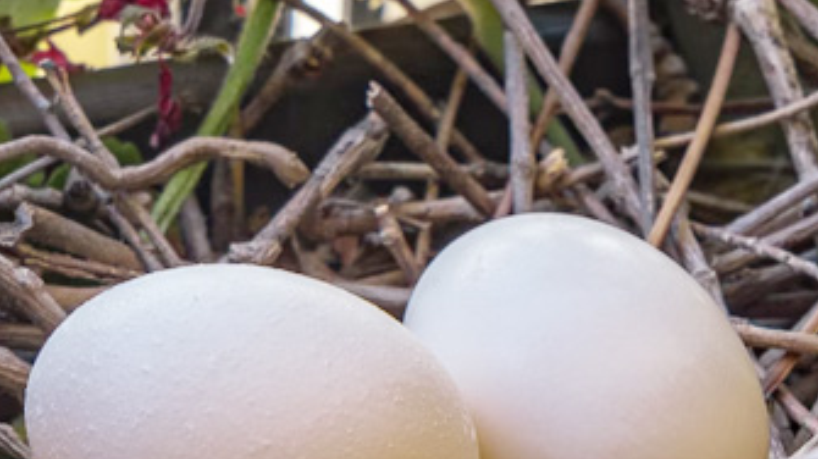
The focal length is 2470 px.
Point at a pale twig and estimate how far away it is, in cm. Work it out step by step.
Location: (697, 137)
Opposite edges: (658, 247), (738, 30)
Size in pixels = sqrt((738 - 658)**2 + (247 - 30)**2) = 231 px
True size ~ 2.4 cm
Depth = focal length * true size / size in pixels = 2470 * 2.4 / 231 = 25.7 cm
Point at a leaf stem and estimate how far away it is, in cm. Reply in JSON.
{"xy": [235, 74], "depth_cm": 27.8}
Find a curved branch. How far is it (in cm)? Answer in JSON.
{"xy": [115, 174], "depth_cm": 25.0}
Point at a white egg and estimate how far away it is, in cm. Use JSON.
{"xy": [255, 418], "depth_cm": 20.4}
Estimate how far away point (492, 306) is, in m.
0.225
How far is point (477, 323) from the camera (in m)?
0.225
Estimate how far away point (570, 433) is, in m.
0.219
